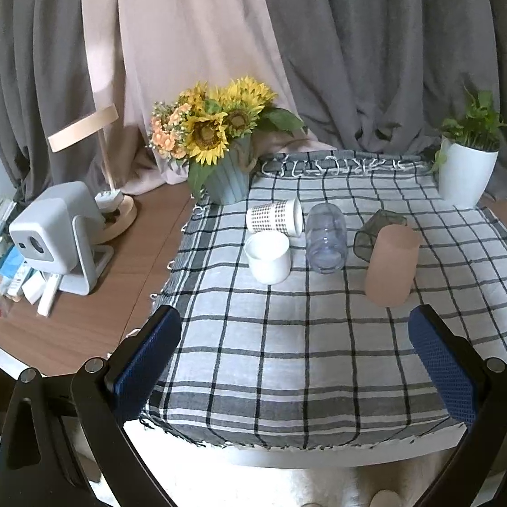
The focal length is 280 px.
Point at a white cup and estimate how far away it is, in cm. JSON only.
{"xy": [266, 248], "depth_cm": 43.0}
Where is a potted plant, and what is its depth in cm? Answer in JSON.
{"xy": [467, 157], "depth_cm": 47.5}
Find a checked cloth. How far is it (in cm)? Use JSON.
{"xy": [298, 362], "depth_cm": 31.9}
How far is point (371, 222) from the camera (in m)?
0.447
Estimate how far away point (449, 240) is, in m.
0.475
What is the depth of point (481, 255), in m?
0.434
